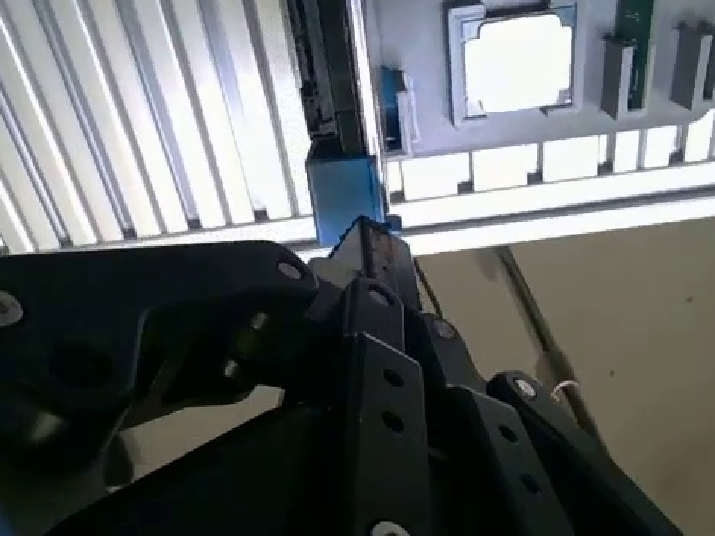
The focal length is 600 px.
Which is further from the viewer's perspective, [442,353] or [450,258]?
[450,258]

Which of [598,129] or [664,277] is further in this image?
[664,277]

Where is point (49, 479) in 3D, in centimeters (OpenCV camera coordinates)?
(-3.5, 2.4, 6.8)

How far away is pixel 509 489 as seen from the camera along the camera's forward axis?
3.14 inches

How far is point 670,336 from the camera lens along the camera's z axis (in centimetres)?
138.0

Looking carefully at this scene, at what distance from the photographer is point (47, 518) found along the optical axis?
6.4 centimetres

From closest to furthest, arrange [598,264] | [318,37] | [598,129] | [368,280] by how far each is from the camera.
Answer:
[368,280] < [318,37] < [598,129] < [598,264]

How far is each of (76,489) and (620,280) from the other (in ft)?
4.574

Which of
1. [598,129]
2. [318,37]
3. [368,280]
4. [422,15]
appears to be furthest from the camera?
[598,129]

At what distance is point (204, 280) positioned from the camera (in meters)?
0.097

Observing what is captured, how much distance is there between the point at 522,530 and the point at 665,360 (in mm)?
1523

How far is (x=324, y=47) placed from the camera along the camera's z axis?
157 mm

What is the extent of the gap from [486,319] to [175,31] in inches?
48.36

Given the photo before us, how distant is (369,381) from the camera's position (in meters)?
0.089

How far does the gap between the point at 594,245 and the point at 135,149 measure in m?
1.132

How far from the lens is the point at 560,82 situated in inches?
11.88

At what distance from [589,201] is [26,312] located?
1.113 ft

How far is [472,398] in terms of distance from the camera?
9.9cm

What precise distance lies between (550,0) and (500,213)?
122 mm

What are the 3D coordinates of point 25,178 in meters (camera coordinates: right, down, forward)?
(-0.198, -0.053, 0.355)

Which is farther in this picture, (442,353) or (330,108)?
(330,108)

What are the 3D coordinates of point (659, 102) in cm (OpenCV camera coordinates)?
(15.6, -8.5, 31.1)

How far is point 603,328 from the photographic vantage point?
4.537 ft
